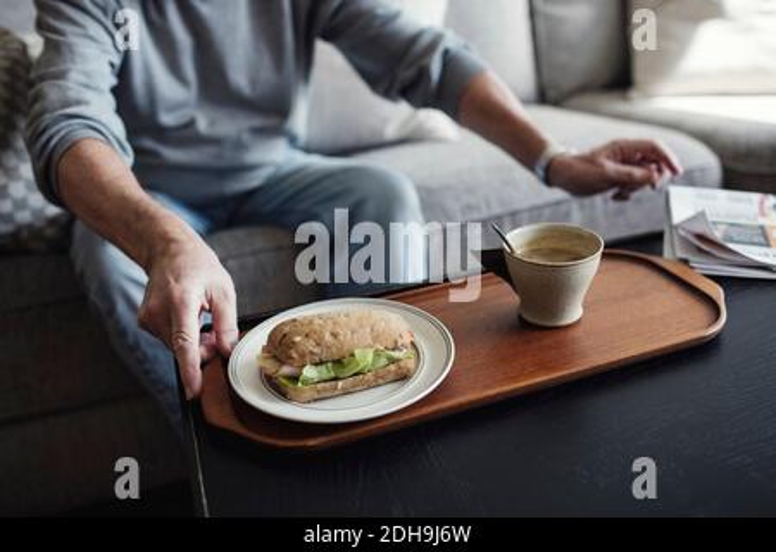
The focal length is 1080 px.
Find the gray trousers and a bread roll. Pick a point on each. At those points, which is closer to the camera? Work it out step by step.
Gray trousers: at (250, 207), depth ≈ 149.5 cm
Bread roll: at (337, 335), depth ≈ 93.1 cm
Comparison: 93.1 < 149.5
Closer to the camera: bread roll
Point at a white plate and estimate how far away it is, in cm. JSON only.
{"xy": [352, 402], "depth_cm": 91.0}
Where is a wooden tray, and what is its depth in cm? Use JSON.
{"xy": [513, 349], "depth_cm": 99.3}
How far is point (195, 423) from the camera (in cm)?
92.5
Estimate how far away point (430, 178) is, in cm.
159.2
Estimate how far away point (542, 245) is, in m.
1.039
